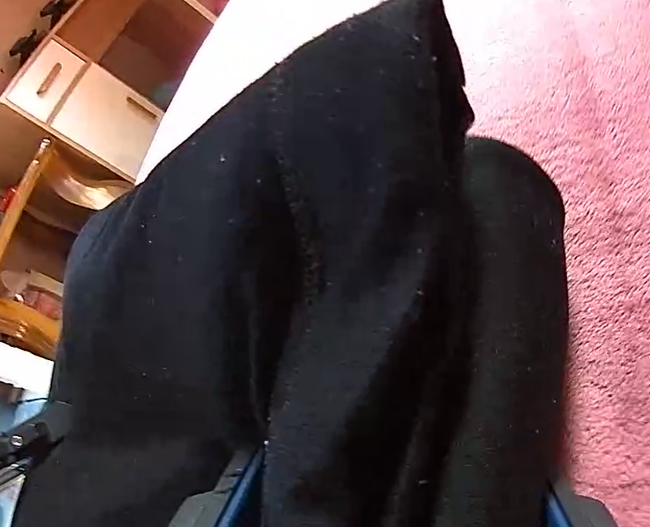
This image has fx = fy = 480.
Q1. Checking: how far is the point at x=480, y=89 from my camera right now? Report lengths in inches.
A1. 7 in from the camera.

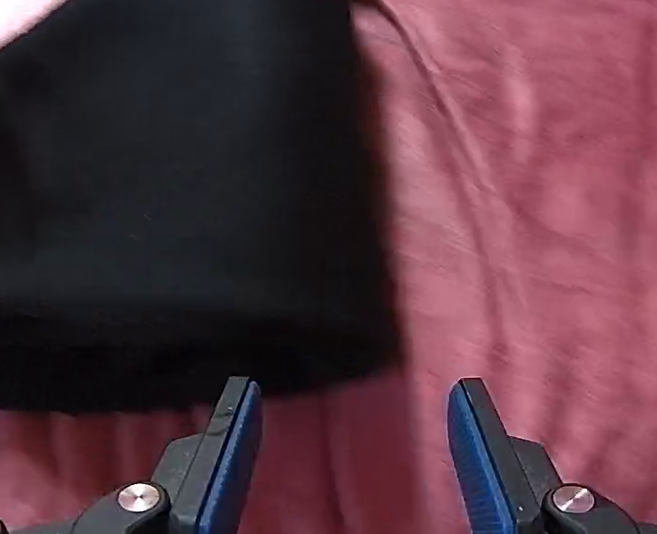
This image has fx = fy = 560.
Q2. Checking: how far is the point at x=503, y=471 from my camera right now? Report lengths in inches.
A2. 3 in from the camera.

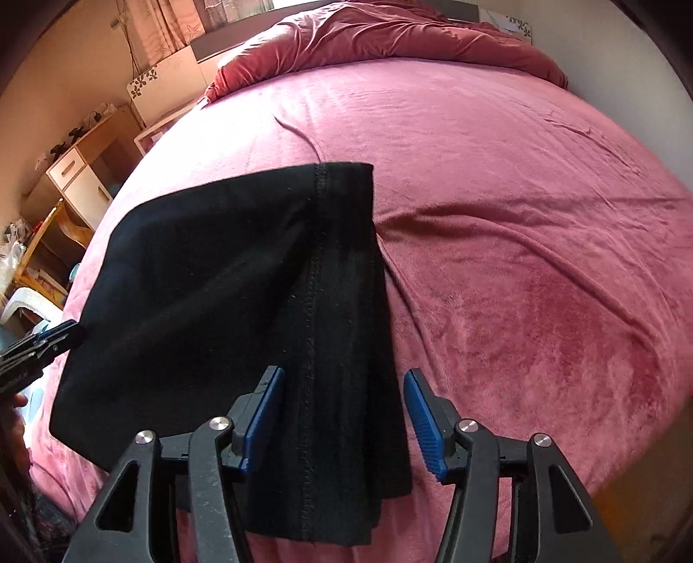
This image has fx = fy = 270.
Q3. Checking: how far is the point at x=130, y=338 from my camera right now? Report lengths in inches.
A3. 5 in from the camera.

